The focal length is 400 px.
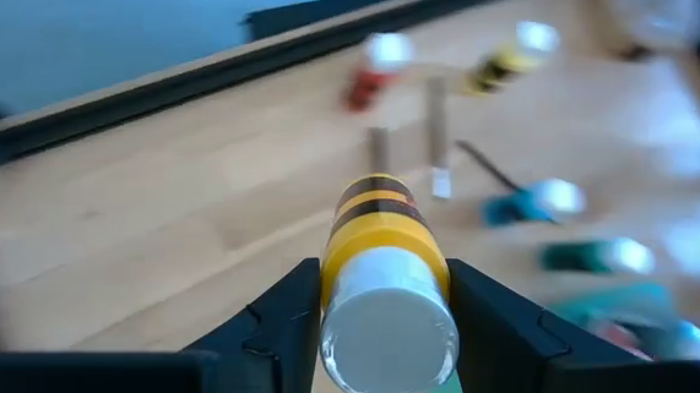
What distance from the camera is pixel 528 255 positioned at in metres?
0.432

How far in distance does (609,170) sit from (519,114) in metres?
0.134

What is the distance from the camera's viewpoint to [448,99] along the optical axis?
0.442 meters

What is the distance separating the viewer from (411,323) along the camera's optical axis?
0.076 metres

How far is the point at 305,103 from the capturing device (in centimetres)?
40.1

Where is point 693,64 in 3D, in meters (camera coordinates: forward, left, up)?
(0.542, -0.462, 0.178)

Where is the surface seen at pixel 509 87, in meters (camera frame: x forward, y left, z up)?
(0.464, -0.184, 0.126)

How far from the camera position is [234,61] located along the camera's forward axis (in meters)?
0.377

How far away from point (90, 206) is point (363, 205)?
318 millimetres

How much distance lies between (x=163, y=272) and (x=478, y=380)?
0.327 meters

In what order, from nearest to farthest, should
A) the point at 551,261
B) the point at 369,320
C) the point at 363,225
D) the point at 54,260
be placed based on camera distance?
1. the point at 369,320
2. the point at 363,225
3. the point at 54,260
4. the point at 551,261

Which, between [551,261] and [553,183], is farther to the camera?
[551,261]

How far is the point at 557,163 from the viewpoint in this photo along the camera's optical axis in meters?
0.462

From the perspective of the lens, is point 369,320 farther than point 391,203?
No

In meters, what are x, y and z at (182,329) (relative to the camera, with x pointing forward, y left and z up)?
(0.339, 0.147, -0.116)

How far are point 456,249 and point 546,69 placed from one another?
25.2 cm

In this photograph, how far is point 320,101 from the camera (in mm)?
406

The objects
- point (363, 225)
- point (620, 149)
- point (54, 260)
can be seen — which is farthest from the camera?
point (620, 149)

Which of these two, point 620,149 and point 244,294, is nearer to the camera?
point 244,294

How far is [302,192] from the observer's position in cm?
38.5

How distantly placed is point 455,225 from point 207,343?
38.1cm

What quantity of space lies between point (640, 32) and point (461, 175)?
0.293 metres

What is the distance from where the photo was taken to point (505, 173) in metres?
0.443
